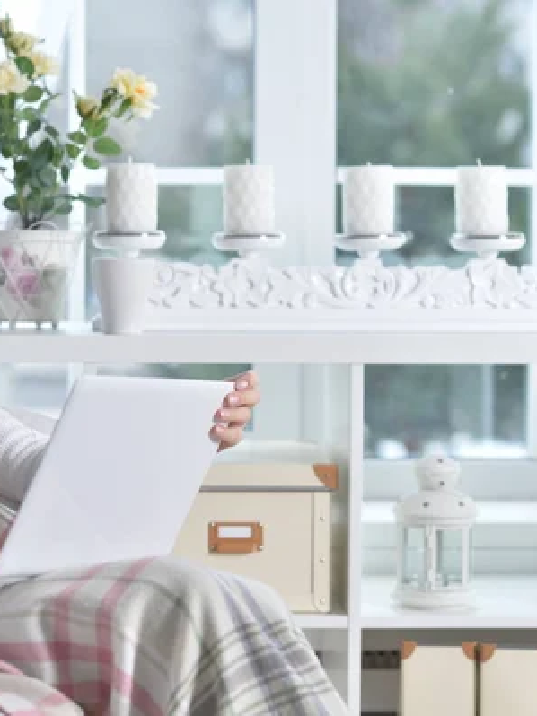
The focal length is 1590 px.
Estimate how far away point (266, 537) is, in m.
2.521
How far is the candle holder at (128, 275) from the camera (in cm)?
247.1
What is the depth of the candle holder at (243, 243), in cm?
267.2
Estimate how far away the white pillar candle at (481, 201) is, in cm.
266.2
